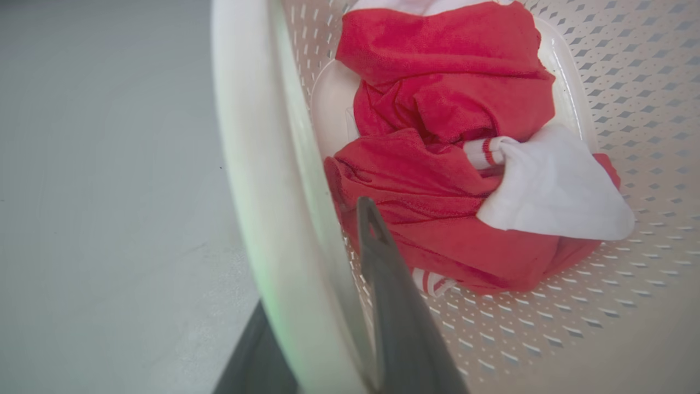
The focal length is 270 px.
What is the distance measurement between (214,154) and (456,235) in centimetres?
21.5

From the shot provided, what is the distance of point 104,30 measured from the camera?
0.751 ft

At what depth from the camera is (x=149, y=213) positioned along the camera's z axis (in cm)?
23.7

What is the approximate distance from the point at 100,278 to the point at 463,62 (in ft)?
1.126

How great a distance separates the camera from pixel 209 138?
244 mm

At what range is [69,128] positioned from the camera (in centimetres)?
22.6

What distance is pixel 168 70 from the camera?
0.780 ft

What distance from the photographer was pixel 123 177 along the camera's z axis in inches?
9.21

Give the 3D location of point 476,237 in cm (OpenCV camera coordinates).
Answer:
(8.1, 3.0, 16.9)

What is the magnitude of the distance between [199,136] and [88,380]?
23.8 cm

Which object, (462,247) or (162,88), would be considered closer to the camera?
(462,247)

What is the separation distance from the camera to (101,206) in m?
0.231

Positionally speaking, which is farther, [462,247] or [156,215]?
[156,215]

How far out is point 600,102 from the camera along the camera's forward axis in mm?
240

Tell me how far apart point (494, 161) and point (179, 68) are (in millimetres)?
272

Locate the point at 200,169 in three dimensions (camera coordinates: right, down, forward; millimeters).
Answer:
(-135, -18, 244)

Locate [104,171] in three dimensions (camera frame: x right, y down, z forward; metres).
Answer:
(-0.218, -0.016, 0.231)

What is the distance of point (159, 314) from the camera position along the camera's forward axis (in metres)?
0.232

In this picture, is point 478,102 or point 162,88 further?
point 162,88

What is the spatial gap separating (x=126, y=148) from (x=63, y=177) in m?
0.061
